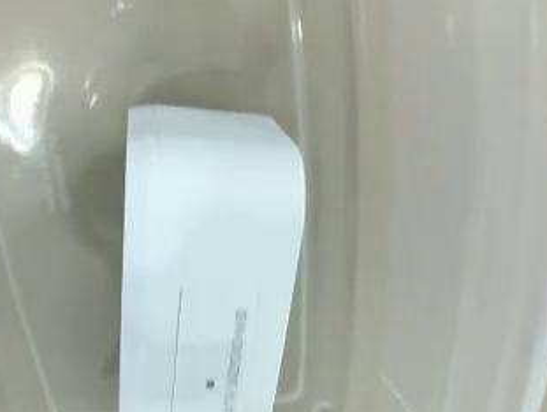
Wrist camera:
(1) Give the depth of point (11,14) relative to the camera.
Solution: 20 cm
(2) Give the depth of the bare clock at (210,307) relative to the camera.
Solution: 18 cm
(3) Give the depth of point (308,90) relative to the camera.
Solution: 23 cm
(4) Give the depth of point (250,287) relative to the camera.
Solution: 18 cm
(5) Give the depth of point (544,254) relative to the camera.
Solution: 16 cm
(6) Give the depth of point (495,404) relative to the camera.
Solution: 18 cm
